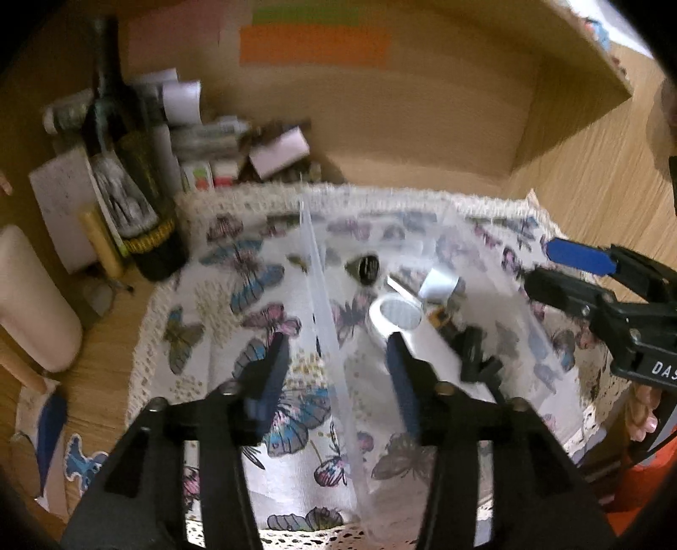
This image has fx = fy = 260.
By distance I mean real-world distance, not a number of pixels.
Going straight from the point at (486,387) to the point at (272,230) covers 272 mm.
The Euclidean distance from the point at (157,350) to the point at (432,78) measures 494 mm.
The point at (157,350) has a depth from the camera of 183 mm.
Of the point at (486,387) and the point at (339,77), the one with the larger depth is the point at (339,77).
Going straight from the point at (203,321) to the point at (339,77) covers 351 mm.
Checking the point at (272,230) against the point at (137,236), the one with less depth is the point at (137,236).
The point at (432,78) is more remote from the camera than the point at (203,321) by 89 mm.
